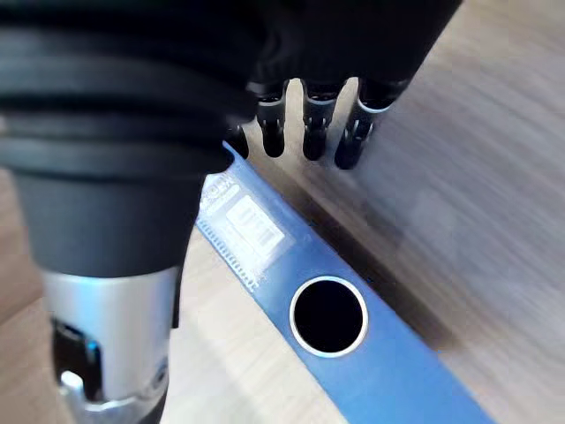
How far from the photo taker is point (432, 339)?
0.440 ft

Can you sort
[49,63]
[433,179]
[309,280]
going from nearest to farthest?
[49,63], [309,280], [433,179]

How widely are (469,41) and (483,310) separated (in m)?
0.117

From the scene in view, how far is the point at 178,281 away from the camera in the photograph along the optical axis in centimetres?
6.2

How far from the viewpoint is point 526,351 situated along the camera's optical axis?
116 millimetres

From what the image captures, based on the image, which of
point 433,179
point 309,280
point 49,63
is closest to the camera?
point 49,63

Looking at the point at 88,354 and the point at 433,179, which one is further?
the point at 433,179

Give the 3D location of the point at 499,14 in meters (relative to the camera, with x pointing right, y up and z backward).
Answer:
(0.091, 0.084, -0.102)

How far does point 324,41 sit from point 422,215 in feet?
0.325

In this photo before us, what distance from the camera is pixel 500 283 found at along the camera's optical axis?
0.377 ft

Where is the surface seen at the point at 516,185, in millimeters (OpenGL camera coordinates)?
(97, 15, -104)

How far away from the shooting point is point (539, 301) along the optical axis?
10.9 cm

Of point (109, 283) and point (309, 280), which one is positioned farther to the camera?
point (309, 280)

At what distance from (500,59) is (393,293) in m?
0.111

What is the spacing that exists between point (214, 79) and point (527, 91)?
123mm

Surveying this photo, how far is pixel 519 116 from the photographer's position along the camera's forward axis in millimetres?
100

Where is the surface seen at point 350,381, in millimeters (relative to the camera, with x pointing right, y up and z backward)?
(24, -51, -84)

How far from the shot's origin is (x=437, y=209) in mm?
120

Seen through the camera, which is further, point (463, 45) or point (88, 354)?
point (463, 45)

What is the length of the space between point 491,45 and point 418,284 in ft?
0.352

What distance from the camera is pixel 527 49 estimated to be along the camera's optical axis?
0.316ft

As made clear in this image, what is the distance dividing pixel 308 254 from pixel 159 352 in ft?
0.181

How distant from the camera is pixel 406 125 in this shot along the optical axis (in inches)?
4.75
